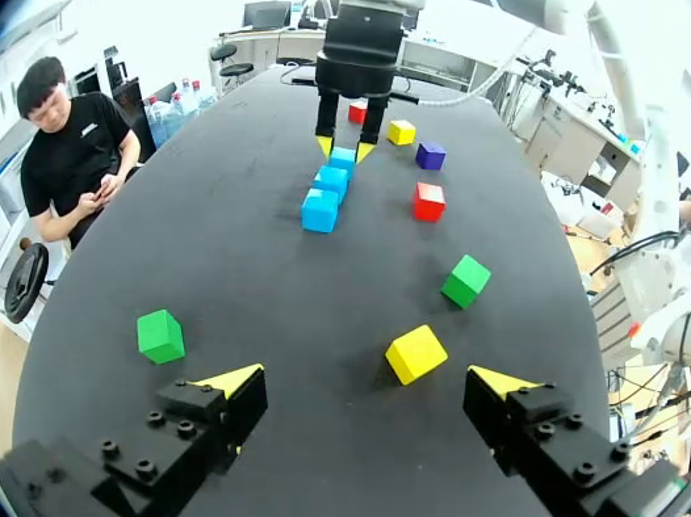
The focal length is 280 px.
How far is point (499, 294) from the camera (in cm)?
25.7
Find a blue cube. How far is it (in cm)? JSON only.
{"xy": [321, 204], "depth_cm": 25.8}
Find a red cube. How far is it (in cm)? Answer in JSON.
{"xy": [428, 198], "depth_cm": 28.3}
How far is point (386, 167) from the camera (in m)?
0.36
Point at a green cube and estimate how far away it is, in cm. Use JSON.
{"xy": [158, 330], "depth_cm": 16.3}
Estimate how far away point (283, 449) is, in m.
0.16
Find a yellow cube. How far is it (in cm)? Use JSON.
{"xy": [414, 352], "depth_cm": 18.3}
